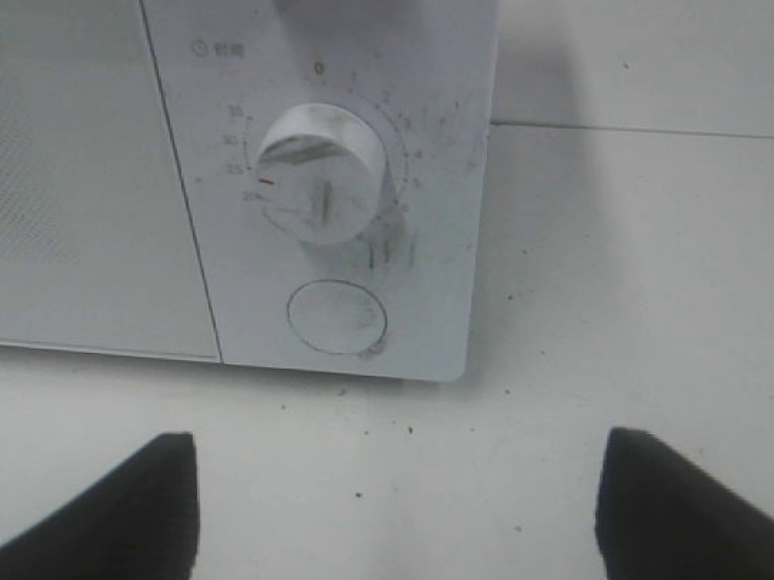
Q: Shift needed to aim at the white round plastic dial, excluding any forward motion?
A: Left by 19 mm, up by 38 mm
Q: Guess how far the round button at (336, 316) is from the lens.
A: 253 mm
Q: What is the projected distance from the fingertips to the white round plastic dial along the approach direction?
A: 93 mm
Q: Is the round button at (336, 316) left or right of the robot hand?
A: Left
